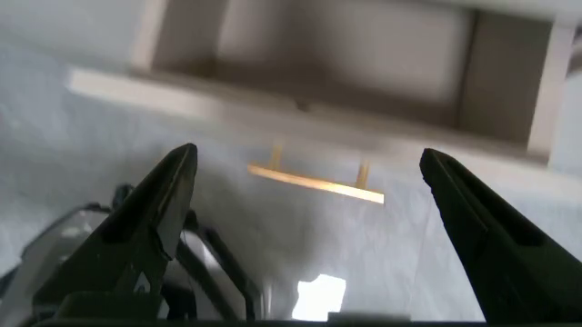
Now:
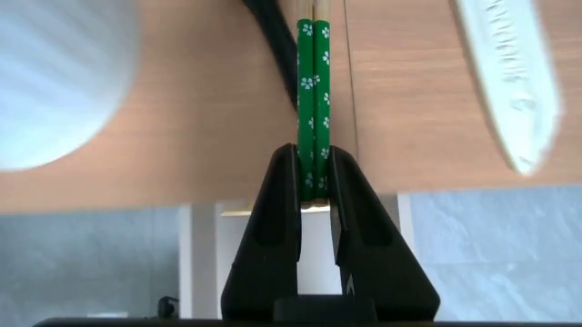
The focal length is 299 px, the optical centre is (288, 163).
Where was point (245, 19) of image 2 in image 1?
out of view
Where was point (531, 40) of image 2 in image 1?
out of view
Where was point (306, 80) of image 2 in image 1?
out of view
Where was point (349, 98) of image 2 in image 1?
out of view
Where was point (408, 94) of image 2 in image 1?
out of view
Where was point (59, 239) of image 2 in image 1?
[27, 91]
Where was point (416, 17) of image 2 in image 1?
out of view
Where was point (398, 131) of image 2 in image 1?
out of view
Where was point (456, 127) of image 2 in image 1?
out of view
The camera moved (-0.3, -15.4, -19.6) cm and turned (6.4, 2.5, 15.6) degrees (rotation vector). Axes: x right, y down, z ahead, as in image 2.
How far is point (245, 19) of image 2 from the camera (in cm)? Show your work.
Same point in image 1: out of view, so can't triangulate
Depth by eye ≈ 22.4 cm
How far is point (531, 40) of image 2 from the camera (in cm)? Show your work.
Same point in image 1: out of view, so can't triangulate
Depth by eye ≈ 21.0 cm
